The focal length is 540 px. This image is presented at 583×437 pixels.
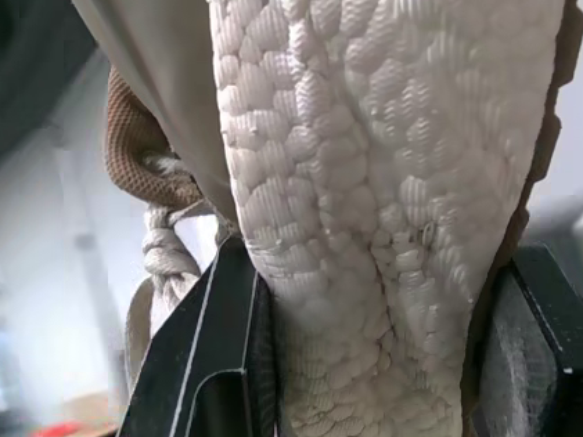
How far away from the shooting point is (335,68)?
0.060 metres

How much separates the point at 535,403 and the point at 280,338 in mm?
34

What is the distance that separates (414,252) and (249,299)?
21 millimetres

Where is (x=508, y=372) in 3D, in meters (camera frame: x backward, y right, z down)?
(-0.069, 0.028, 0.020)

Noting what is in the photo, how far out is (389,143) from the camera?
61mm

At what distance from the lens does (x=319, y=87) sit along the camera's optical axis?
2.37 inches

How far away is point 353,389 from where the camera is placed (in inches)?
3.18

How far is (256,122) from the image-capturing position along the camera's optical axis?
63 millimetres

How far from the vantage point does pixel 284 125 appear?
62 millimetres

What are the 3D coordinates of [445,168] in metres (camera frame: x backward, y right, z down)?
(-0.061, 0.018, -0.006)

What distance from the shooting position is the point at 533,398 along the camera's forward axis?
6.3cm

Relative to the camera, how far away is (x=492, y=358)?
7.3cm

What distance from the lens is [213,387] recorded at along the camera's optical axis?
0.202ft

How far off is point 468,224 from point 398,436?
4.2 centimetres

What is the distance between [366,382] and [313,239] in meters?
0.027

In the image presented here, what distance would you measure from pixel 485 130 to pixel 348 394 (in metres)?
0.044

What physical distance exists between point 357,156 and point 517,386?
35 millimetres

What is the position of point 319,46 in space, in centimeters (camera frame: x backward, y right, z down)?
(-6.0, 0.3, -1.9)
